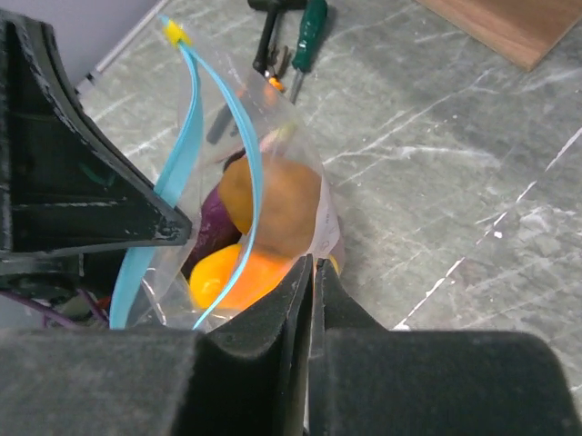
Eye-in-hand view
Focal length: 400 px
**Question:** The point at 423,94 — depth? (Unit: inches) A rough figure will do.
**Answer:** 16 in

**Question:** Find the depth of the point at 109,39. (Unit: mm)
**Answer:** 589 mm

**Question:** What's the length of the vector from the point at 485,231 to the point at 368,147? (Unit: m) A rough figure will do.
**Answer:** 0.14 m

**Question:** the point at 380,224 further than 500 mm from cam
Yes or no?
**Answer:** no

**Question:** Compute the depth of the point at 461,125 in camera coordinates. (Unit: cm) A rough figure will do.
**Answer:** 38 cm

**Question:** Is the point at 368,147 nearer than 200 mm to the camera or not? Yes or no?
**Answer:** no

